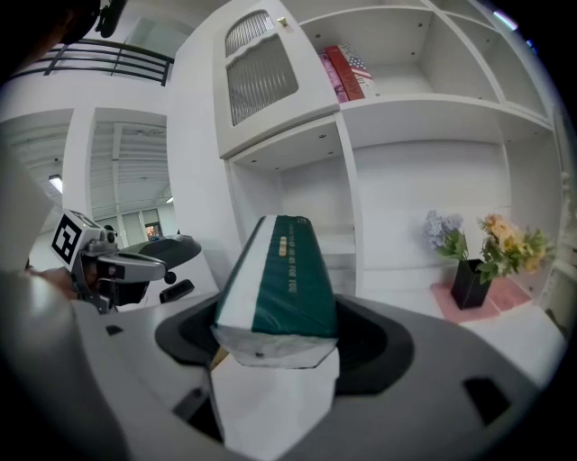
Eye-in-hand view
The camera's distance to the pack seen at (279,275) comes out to 105 mm.
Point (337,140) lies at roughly 275 mm from the camera.
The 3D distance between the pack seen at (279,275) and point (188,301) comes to 70 mm.
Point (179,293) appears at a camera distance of 484 mm.
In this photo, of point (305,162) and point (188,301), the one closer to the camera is point (188,301).
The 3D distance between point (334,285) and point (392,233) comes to 288 mm.
